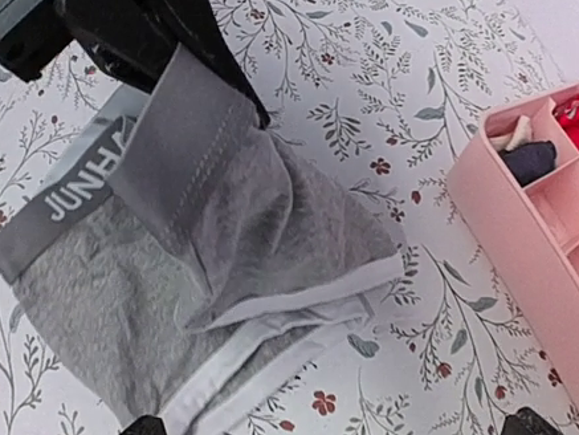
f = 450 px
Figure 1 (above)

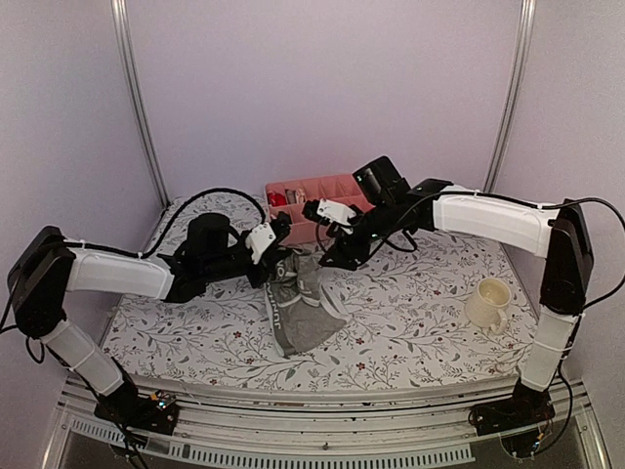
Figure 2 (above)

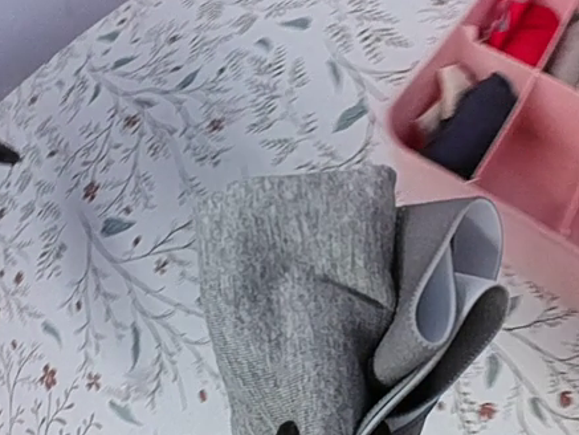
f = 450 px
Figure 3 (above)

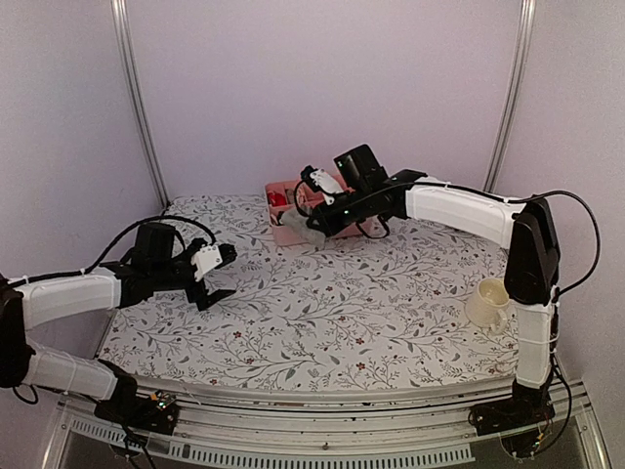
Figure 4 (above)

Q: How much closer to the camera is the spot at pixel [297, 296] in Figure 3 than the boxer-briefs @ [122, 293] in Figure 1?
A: 19.7 centimeters
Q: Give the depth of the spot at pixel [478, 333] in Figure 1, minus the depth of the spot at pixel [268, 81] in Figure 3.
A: -6.3 centimeters
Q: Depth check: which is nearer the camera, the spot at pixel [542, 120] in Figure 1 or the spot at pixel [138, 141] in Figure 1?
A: The spot at pixel [138, 141] in Figure 1
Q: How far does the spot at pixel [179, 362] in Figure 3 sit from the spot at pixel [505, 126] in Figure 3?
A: 26.3 centimeters
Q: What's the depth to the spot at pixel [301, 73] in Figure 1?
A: 40.6 centimeters
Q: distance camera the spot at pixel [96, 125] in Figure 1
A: 20.5 centimeters
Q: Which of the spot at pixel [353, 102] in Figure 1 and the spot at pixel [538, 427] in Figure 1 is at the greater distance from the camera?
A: The spot at pixel [353, 102] in Figure 1
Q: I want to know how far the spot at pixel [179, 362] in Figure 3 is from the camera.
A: 29.6 centimeters
